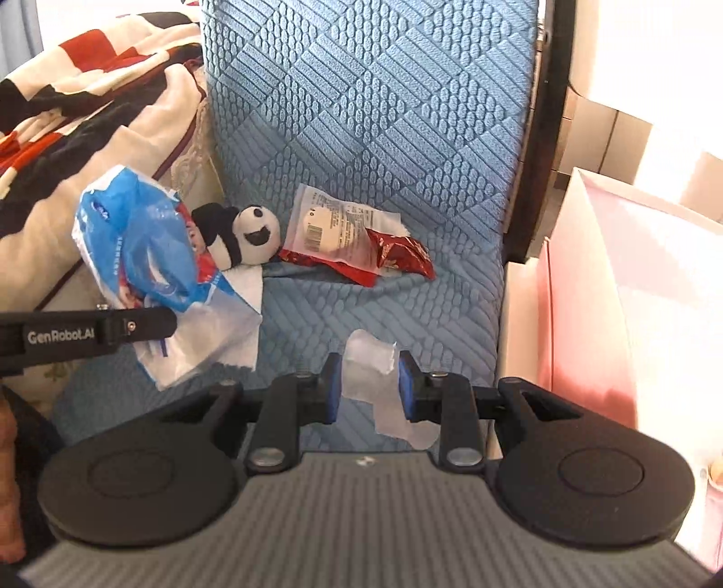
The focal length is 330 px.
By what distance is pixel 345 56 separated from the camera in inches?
10.80

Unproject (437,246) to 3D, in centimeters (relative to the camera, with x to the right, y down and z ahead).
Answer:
(7.3, -3.2, 34.3)

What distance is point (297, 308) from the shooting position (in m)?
0.30

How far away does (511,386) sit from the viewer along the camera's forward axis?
0.280ft

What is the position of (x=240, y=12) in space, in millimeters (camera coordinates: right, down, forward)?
(-137, -287, 260)

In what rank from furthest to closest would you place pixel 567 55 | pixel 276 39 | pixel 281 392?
pixel 276 39 > pixel 567 55 > pixel 281 392

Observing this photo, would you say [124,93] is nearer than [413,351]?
No

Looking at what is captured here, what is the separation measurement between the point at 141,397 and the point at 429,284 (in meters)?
0.28

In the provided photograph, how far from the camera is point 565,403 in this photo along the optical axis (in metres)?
0.07

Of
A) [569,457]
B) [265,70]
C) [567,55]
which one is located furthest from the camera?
[265,70]

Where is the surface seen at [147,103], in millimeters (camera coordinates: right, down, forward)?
(-261, -206, 296)

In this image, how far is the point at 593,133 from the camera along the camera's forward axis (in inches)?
37.22

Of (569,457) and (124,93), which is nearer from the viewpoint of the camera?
(569,457)

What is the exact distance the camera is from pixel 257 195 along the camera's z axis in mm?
393

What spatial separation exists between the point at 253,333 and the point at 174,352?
6.0cm

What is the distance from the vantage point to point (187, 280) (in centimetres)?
18.4

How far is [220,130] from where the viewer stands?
0.36m

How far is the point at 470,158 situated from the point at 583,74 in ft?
0.48

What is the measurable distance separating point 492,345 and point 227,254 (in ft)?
0.81

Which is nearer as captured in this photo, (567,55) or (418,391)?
(418,391)

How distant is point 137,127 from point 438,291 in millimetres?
365

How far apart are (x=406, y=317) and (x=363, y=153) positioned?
176 millimetres

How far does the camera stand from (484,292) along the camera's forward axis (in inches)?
11.96
